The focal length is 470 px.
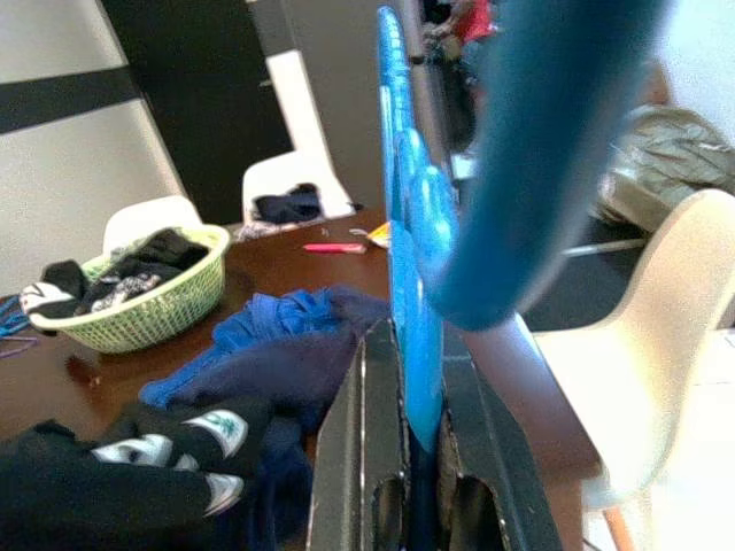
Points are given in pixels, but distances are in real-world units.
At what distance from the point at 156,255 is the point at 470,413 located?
0.78 meters

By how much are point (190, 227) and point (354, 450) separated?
82.2 cm

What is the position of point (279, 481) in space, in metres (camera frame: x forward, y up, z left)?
(0.368, -0.166, 0.068)

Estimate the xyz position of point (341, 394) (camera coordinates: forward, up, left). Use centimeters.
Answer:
(7.9, -2.1, 0.4)

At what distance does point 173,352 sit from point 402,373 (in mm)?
638

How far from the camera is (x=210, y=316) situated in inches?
28.50

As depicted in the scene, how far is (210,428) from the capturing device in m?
0.30

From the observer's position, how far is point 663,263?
71.2cm

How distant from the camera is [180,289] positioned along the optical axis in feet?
2.09

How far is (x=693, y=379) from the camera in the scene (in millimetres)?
580

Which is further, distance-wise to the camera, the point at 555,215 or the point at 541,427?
the point at 541,427

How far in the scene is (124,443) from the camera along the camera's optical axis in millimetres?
275

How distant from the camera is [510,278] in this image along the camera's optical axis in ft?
0.15

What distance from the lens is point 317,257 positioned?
32.21 inches

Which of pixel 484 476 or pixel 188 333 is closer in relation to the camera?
pixel 484 476

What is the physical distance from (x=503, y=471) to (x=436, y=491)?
0.041 feet
